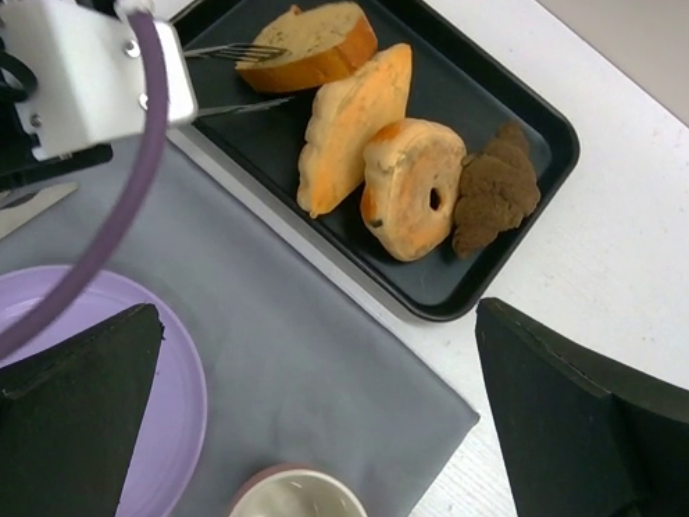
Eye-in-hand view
### Could you figure out which of the black tray at (541, 134) and the grey cloth at (306, 320) is farther away?
The black tray

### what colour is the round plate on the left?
the plate is light purple.

### If you measured from the camera, how much farther would the spot at pixel (449, 292) be than the spot at pixel (196, 444)?
About 3.3in

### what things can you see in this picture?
there's a tray with a few bread-like items on it, a fork, a plate, a cup, a placemat and parts of a gripper.

### Taking 40in as the threshold, is the spot at pixel (243, 389) beyond it from the camera? True or false?
False

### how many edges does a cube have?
a cube has 12 edges.

### What depth would a depth sensor at the camera report for the spot at pixel (560, 206)?
About 19.5in

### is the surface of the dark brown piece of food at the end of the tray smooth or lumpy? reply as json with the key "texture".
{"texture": "lumpy"}

